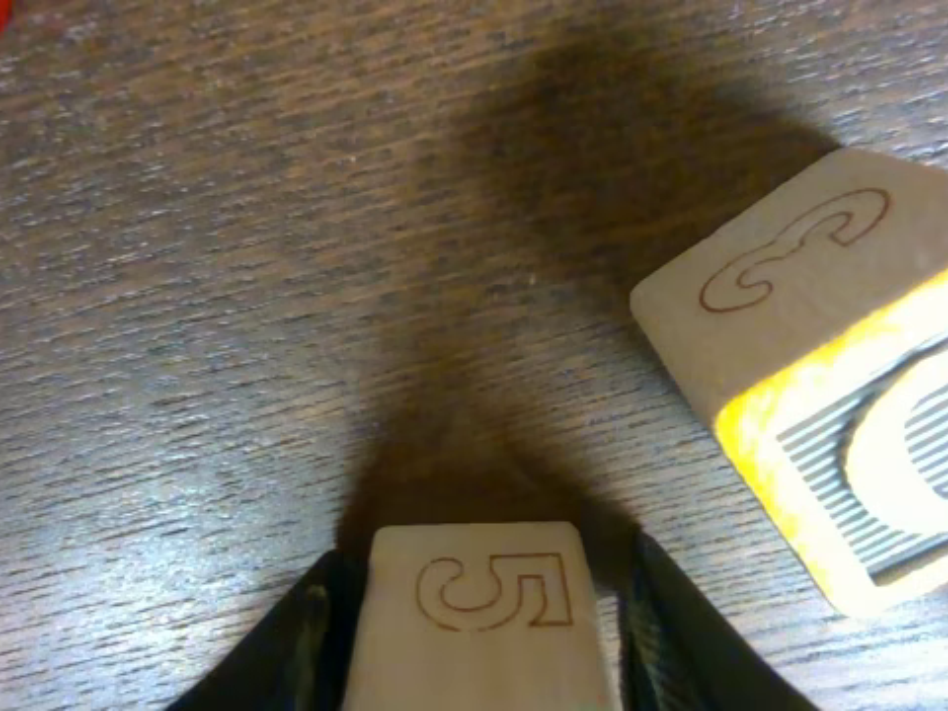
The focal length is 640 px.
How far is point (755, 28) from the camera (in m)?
0.068
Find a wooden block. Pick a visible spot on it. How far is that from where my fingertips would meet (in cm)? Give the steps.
Where the fingertips would meet: at (463, 583), depth ≈ 9.5 cm
Wooden block: at (476, 632), depth ≈ 7.5 cm
Forward = object depth − fingertip depth = 7.5 − 9.5 = -2.0 cm
Right of the fingertips ≈ 0.2 cm
Down from the fingertips ≈ -0.2 cm
Distance = √(forward² + right² + down²) = √((-2.0)² + 0.2² + (-0.2)²) = 2.0 cm
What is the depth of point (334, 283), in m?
0.081
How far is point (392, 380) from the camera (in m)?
0.086
